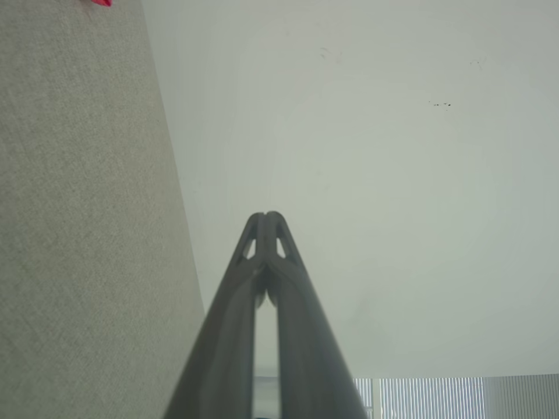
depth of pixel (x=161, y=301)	12.9 inches
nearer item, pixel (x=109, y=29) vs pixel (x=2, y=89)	pixel (x=2, y=89)
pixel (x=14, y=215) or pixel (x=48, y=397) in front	pixel (x=14, y=215)
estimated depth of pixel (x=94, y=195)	8.1 inches
